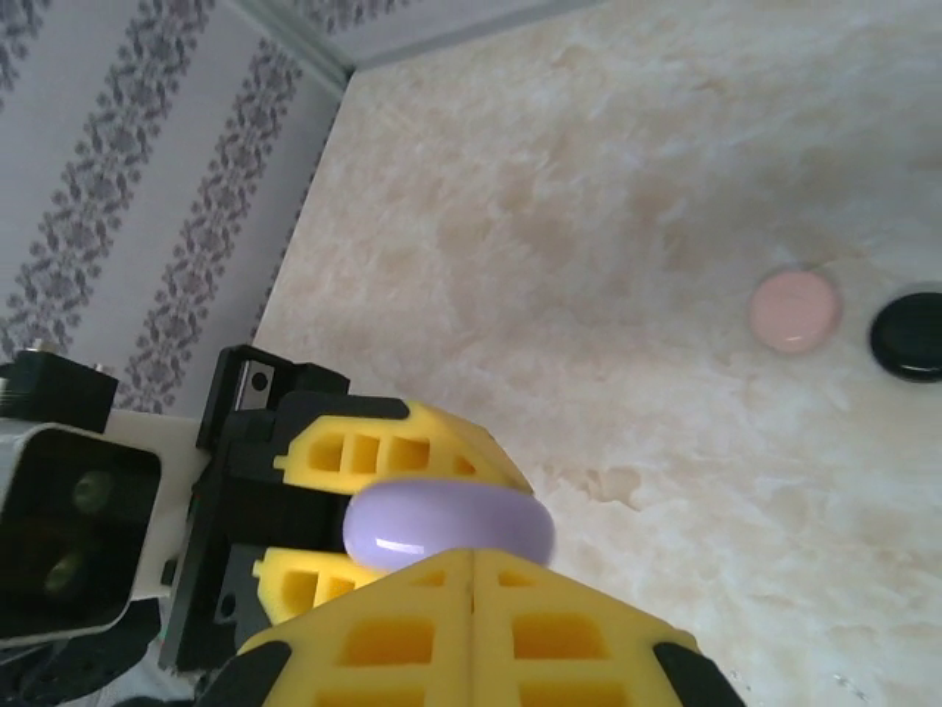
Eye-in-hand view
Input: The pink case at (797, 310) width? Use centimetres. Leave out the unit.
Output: 5
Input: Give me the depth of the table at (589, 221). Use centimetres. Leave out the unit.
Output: 47
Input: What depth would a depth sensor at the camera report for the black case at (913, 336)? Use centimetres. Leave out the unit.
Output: 30
